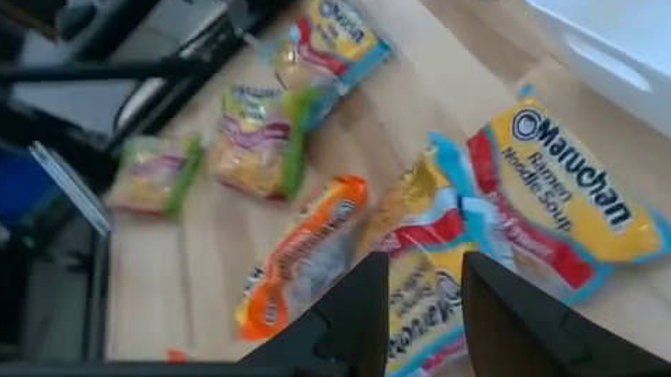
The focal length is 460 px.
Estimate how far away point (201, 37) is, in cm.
70.8
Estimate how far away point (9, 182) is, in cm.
226.7
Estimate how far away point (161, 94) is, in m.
0.680
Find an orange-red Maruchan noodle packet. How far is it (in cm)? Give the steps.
Position in the image: (308, 262)
Opposite edges: (246, 338), (366, 185)
Size in pixels = √((366 − 246)² + (338 − 185)²) = 194 px
Physical size ≈ 11.8 cm
Distance = focal length × physical size / size in pixels = 460 × 11.8 / 194 = 28.0 cm
